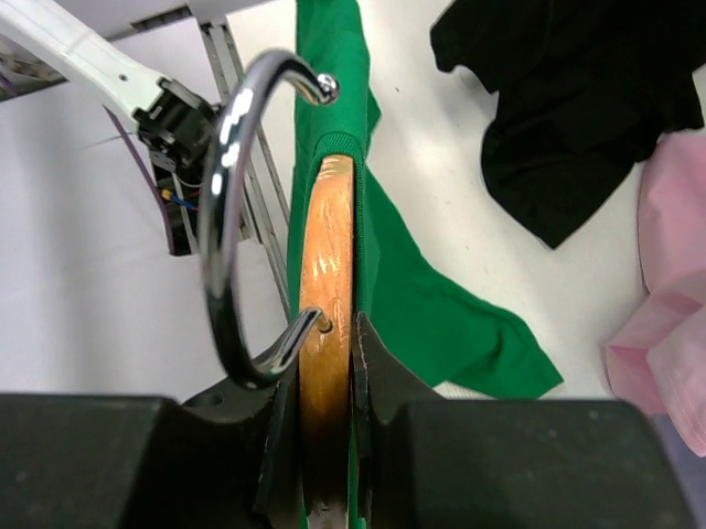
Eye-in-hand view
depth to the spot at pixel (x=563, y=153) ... 22.7 in
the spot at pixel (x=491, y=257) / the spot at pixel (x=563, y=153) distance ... 7.0 in
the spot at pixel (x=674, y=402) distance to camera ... 11.6 in
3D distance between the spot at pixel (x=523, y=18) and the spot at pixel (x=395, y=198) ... 9.8 in
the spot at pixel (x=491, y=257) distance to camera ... 21.6 in
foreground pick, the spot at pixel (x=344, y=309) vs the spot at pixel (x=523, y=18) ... the spot at pixel (x=344, y=309)
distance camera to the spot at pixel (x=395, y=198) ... 23.0 in
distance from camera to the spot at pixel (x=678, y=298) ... 16.2 in
